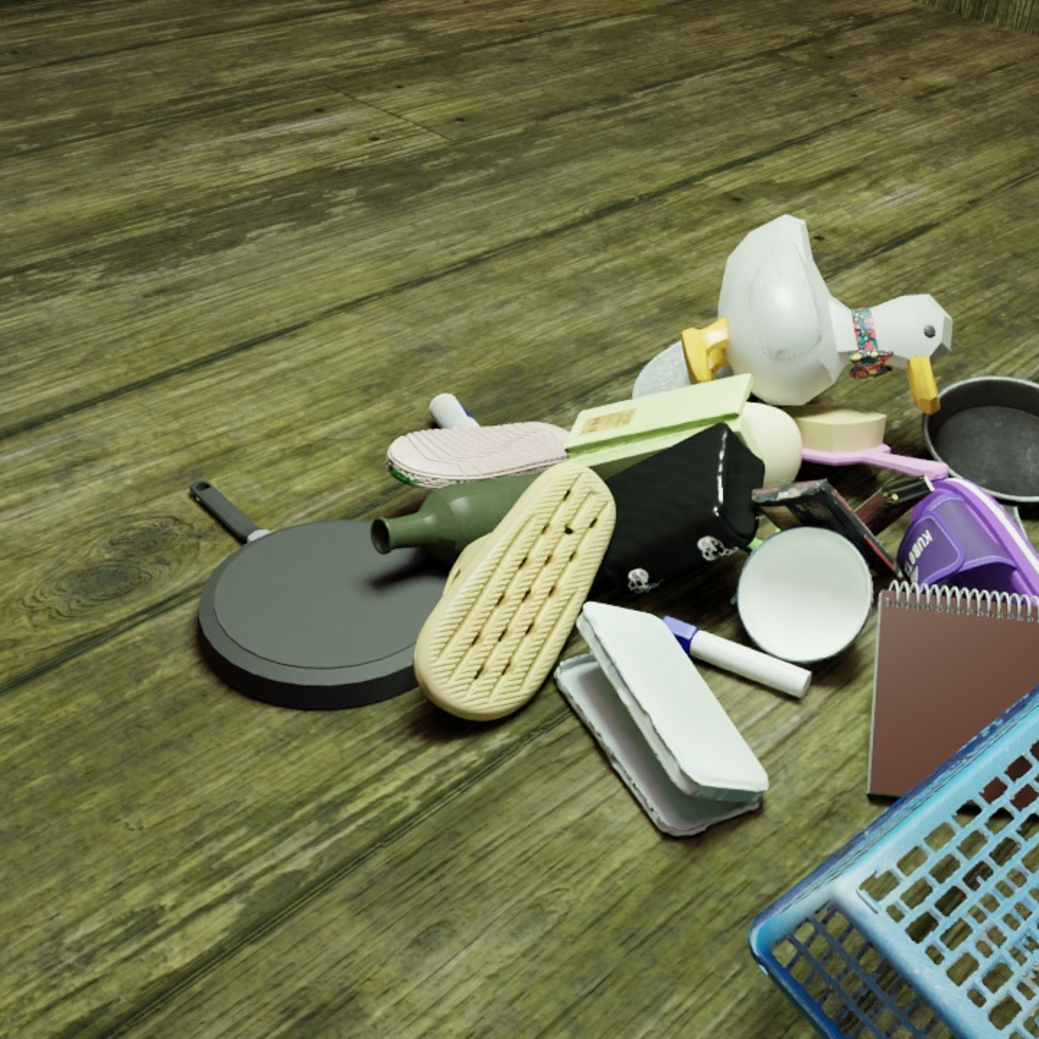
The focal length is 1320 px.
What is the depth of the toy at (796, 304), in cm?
134.4
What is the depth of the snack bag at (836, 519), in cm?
116.8
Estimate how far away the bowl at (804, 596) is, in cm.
114.8
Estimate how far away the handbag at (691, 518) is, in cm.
119.0
